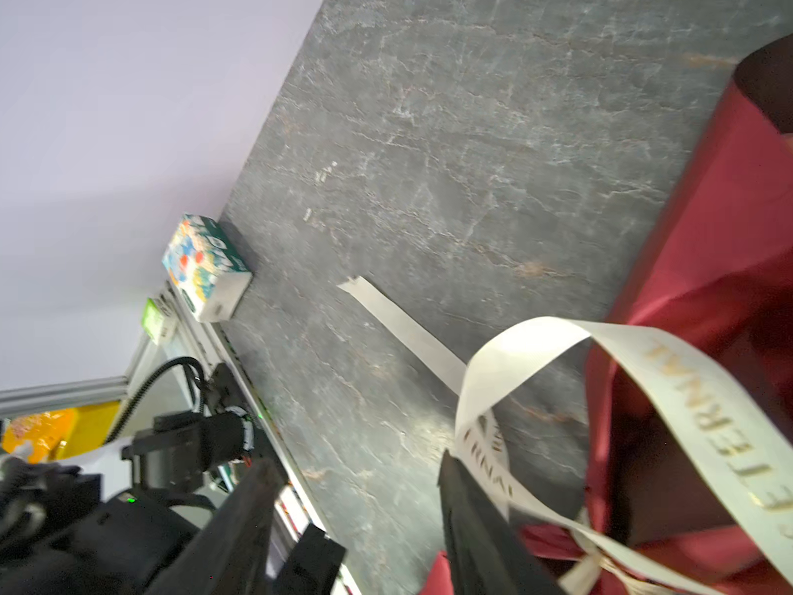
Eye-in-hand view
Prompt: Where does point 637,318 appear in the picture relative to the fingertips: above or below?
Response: above

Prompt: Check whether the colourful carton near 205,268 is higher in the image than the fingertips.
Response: yes

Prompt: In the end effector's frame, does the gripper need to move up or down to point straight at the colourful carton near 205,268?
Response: down

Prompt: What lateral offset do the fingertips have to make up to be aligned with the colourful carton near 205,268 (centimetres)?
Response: 20.2 left

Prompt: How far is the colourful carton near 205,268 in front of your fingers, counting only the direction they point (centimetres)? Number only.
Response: 36.1

